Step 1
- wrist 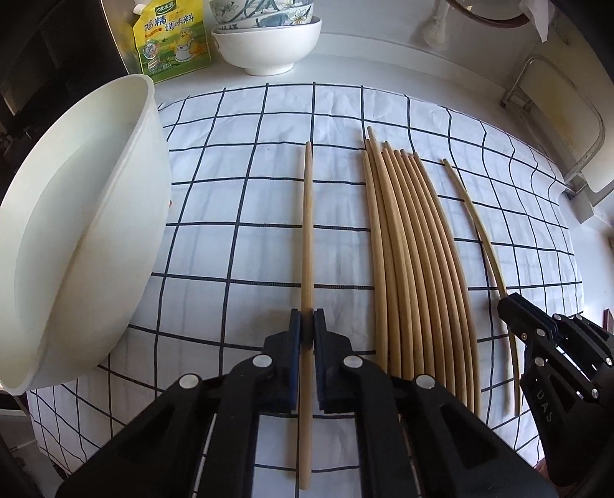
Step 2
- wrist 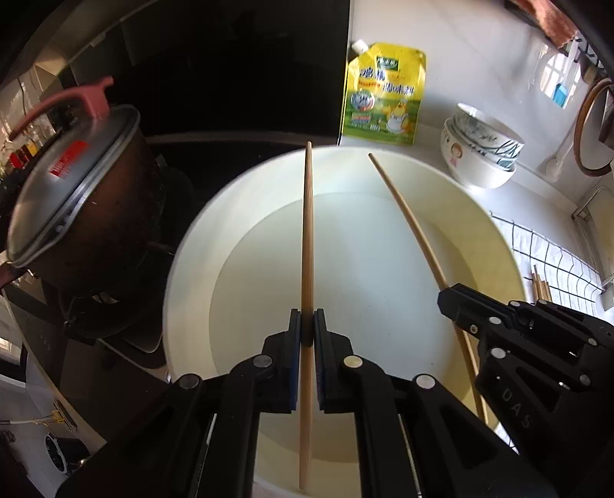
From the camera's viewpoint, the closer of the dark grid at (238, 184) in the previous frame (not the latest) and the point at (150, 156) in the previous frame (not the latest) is the point at (150, 156) in the previous frame (not the latest).
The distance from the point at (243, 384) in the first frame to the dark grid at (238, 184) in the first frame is 14.0 cm.
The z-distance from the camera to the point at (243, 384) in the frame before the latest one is 6.5 cm.
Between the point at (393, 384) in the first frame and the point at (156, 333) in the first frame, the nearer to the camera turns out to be the point at (393, 384) in the first frame.
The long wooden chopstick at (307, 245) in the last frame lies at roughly 14.2 cm from the camera.
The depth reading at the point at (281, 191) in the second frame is 22.5 cm.
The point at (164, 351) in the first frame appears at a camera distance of 12.0 cm.
